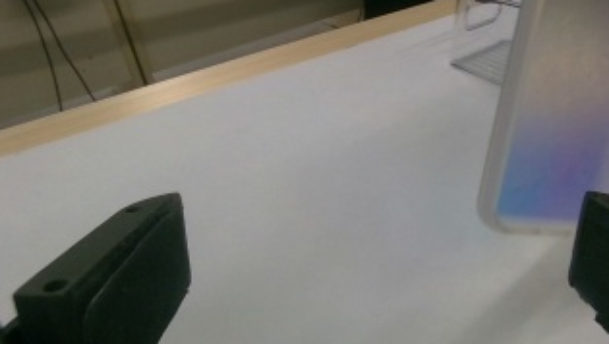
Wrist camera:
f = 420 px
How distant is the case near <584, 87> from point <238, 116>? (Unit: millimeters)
256 mm.
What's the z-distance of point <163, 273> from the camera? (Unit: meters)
0.083 m.
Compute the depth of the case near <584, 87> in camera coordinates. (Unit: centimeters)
17.2 cm.
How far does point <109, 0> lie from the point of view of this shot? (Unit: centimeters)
132.2 cm.
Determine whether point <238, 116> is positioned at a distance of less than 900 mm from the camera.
Yes.
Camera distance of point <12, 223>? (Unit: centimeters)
27.9 cm.
